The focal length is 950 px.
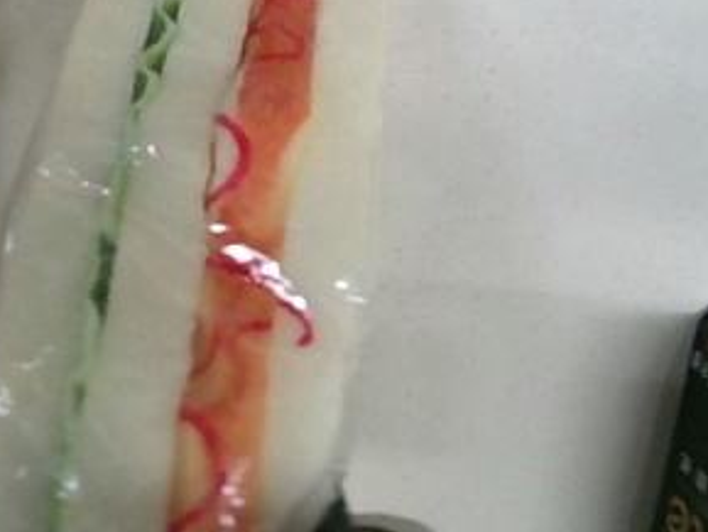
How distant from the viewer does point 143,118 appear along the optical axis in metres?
0.13

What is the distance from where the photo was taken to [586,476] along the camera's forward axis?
0.23m

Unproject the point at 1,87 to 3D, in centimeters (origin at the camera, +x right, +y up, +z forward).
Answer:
(-7.1, 3.6, 18.2)

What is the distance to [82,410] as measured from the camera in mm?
114

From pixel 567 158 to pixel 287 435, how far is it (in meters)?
0.11

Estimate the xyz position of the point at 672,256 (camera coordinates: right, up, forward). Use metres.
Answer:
(0.067, 0.003, 0.210)

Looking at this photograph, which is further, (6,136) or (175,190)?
(6,136)

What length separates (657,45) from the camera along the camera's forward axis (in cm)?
19.5

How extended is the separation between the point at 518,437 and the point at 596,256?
4.4 centimetres

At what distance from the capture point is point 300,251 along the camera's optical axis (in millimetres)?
121

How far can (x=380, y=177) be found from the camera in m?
0.20

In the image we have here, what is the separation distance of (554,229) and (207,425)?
11.2cm

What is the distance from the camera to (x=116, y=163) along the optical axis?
12.3cm

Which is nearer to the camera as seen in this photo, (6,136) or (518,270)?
(6,136)

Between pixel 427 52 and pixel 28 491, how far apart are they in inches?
4.61

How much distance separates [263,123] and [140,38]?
0.03m

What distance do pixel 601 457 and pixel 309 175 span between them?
128mm

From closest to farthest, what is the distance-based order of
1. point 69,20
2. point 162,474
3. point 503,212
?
point 162,474 → point 69,20 → point 503,212

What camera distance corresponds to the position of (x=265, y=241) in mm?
120

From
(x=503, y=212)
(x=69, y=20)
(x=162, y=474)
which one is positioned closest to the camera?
(x=162, y=474)

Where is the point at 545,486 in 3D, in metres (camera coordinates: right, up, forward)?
(0.042, -0.049, 0.225)

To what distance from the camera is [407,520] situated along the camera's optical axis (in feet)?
0.72

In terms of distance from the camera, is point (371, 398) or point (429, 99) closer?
point (429, 99)
